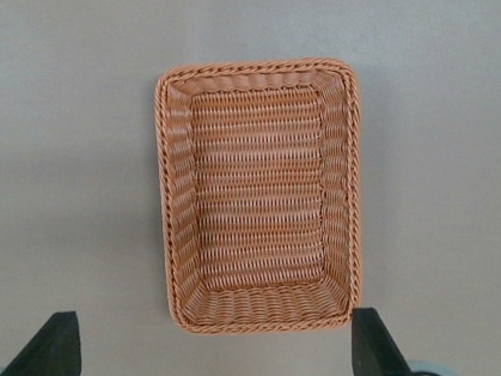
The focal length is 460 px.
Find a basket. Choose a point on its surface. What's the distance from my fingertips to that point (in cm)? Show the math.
Where the fingertips would meet: at (216, 317), depth ≈ 16.4 cm
Basket: at (258, 138), depth ≈ 61.0 cm
Ahead = object depth - fingertip depth = 61.0 - 16.4 = 44.6 cm
Right of the fingertips ≈ 2.7 cm
Down from the fingertips ≈ -7.4 cm
Straight-line distance = √(ahead² + right² + down²) = √(44.6² + 2.7² + (-7.4)²) = 45.3 cm
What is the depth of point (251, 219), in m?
0.62
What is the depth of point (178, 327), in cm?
64.4
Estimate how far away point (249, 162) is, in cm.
61.5
